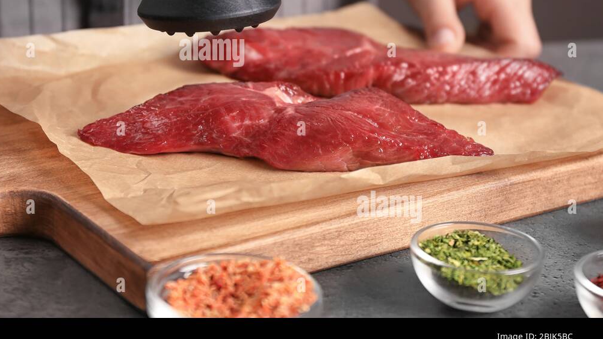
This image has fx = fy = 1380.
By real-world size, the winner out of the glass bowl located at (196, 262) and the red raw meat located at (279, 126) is the red raw meat.
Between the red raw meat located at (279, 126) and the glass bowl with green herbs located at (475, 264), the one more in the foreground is the glass bowl with green herbs.
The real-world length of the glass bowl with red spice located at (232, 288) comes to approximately 0.073 m.
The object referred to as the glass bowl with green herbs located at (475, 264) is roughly 0.057 m long.
